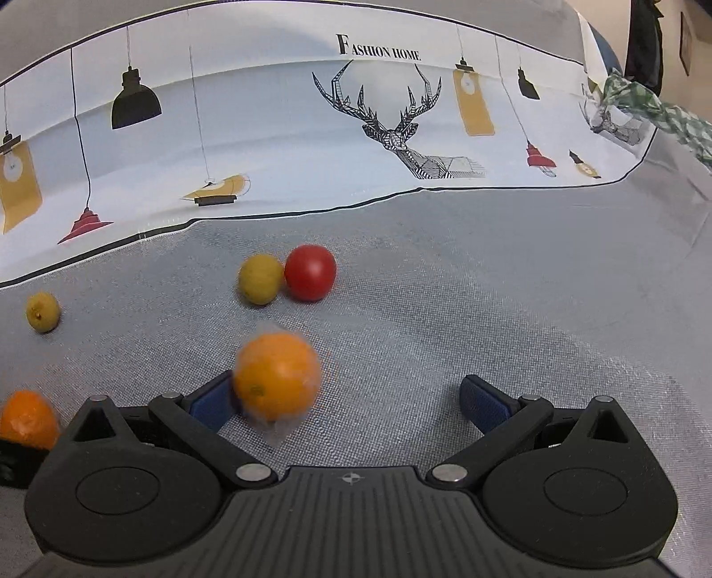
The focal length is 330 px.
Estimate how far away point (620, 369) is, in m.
0.15
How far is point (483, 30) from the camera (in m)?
0.38
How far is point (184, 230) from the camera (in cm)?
22.4
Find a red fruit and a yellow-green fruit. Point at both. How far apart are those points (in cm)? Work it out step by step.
Red fruit: at (309, 272), depth ≈ 17.6 cm
Yellow-green fruit: at (260, 279), depth ≈ 17.4 cm
Gap across the image ≈ 2.7 cm
Depth gap = 17.6 - 17.4 = 0.2 cm
Straight-line distance = sqrt(gap across the image^2 + depth gap^2) = sqrt(2.7^2 + 0.2^2) = 2.7 cm
